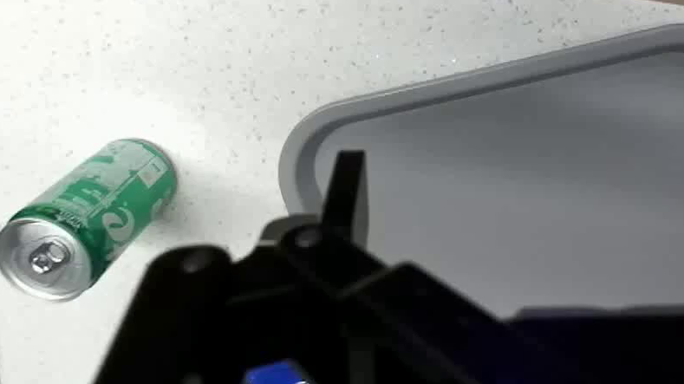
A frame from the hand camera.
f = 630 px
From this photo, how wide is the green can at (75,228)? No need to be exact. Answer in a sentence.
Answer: That'd be about 5 cm.
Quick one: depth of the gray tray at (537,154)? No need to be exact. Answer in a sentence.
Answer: That's 40 cm.
